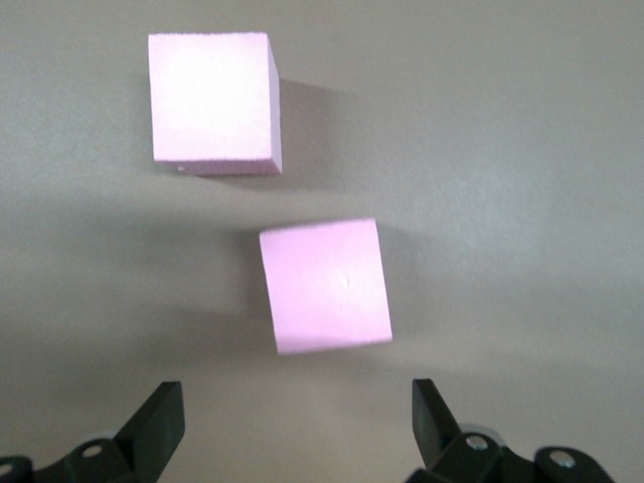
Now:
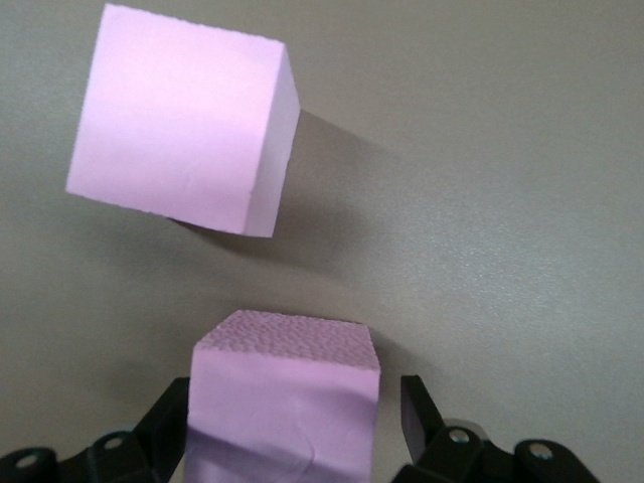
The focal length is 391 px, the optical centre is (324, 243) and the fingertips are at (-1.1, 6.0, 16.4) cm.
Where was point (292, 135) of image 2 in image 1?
[278, 96]
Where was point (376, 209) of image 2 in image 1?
[349, 135]
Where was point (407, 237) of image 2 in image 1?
[374, 149]
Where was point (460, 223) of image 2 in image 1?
[409, 131]
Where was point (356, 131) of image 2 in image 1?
[321, 84]
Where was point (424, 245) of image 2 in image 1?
[387, 151]
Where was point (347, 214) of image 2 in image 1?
[329, 143]
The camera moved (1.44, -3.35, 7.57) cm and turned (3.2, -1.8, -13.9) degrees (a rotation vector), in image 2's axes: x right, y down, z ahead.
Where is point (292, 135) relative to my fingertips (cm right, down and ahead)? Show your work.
Match in image 1: (278, 96)
Lens distortion: small
With the camera's turn undone = (278, 96) rotated by (-3.2, 1.8, 13.9) degrees = (324, 115)
Shift in x = 324 - 292 = 32 px
Pixels from centre = 324 - 324 = 0 px
Depth = (focal length · move right - pixels from centre · move ahead) / shift = (391 · 1.44 - 0 · 7.57) / 32 = (563.04 - 0) / 32 = 563.04 / 32 = 17.6 cm
Right of the camera = (x - centre x) · depth / focal length = (292 - 324) · 17.6 / 391 = -1.4 cm
Down from the camera = (y - centre y) · depth / focal length = (135 - 243) · 17.6 / 391 = -4.9 cm
Offset = (right, down, depth) - fingertips = (-1.4, -4.9, 17.6) - (-1.1, 6.0, 16.4) = (-0.3, -10.9, 1.2) cm
Is that point where the fingertips would close? no
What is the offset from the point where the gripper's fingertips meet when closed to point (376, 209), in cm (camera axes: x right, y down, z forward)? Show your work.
Match in image 1: (349, 135)
Lens distortion: small
With the camera's turn undone = (349, 135) rotated by (-3.2, 1.8, 13.9) degrees = (383, 168)
Shift in y = 168 - 209 = -41 px
Pixels from centre = 168 - 243 = -75 px
Depth = (focal length · move down - pixels from centre · move ahead) / shift = (391 · (-3.35) - (-75) · 7.57) / (-41) = (-1309.85 - (-567.75)) / (-41) = -742.1 / (-41) = 18.1 cm
Right of the camera = (x - centre x) · depth / focal length = (376 - 324) · 18.1 / 391 = 2.4 cm
Down from the camera = (y - centre y) · depth / focal length = (209 - 243) · 18.1 / 391 = -1.6 cm
Offset = (right, down, depth) - fingertips = (2.4, -1.6, 18.1) - (-1.1, 6.0, 16.4) = (3.5, -7.6, 1.7) cm
Is that point where the fingertips would close? no
